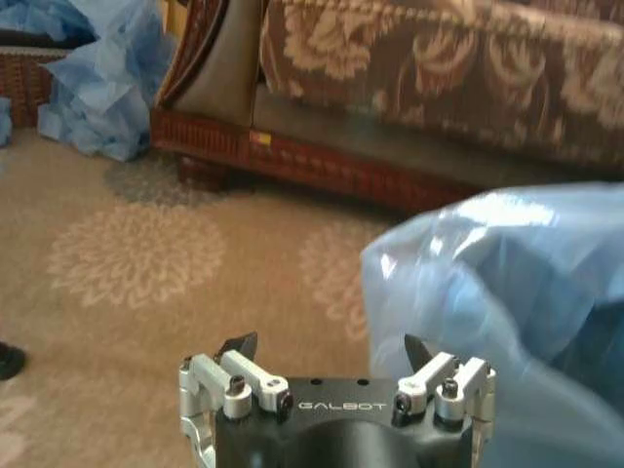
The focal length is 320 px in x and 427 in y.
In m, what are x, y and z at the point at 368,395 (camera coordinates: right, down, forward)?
(0.021, 0.049, 0.130)

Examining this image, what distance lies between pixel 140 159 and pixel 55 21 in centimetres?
43.4

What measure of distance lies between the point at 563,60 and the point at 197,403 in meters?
0.856

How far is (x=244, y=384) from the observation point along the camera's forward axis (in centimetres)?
13.1

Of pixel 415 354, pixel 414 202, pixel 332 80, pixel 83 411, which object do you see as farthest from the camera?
pixel 414 202

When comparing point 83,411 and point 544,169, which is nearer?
point 83,411

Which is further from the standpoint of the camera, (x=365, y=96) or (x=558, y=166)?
(x=558, y=166)

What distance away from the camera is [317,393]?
0.134m

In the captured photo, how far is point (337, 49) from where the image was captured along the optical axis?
0.688 m

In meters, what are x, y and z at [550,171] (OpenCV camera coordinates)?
(0.602, -0.128, 0.813)

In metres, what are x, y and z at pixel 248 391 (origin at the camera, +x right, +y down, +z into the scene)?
(-0.028, 0.047, 0.128)

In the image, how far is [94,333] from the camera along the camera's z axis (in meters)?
0.485

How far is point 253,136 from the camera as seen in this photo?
2.742 ft

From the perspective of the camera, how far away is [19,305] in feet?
1.621

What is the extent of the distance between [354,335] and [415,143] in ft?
1.424

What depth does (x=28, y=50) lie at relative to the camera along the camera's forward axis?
0.964m

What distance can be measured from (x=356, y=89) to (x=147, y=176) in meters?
0.627

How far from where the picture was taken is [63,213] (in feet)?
2.296

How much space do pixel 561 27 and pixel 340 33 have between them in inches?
18.84

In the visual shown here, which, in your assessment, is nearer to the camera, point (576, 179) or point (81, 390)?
point (81, 390)

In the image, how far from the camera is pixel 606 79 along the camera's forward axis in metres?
0.679

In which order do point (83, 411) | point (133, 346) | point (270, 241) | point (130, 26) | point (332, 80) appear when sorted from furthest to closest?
point (130, 26) → point (270, 241) → point (332, 80) → point (133, 346) → point (83, 411)

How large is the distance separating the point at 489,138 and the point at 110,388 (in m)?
0.807
